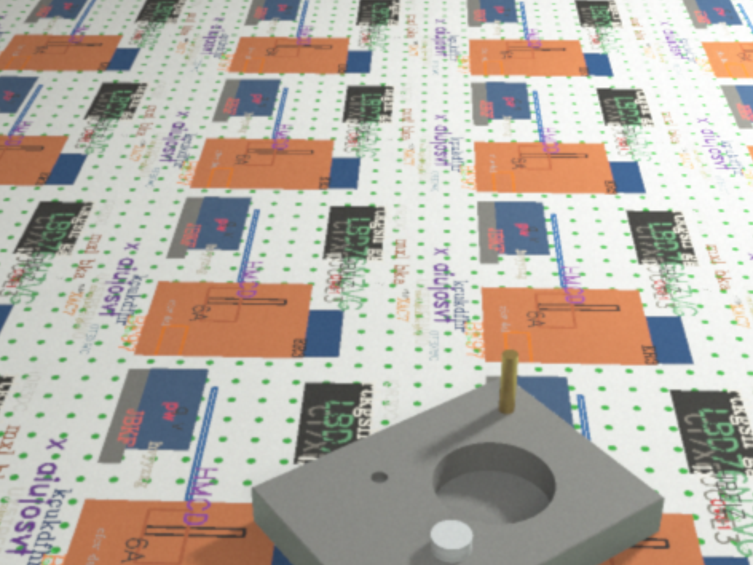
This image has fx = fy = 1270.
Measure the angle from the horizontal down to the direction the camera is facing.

roughly 32 degrees

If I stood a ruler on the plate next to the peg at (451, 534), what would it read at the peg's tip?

roughly 6 millimetres

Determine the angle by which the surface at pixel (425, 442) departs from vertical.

roughly 90 degrees

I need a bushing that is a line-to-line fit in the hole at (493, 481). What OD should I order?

roughly 46 millimetres

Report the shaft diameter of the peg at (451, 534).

roughly 15 millimetres

